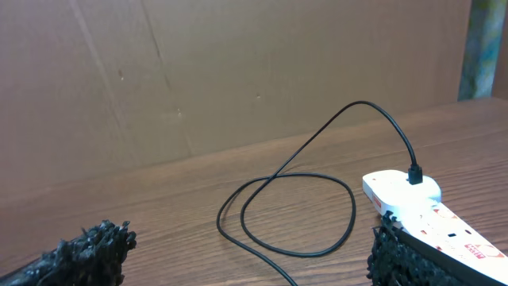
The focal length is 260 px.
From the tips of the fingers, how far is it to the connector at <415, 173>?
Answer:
272 millimeters
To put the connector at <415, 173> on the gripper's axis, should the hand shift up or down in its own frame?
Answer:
down
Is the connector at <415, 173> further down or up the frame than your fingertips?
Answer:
up
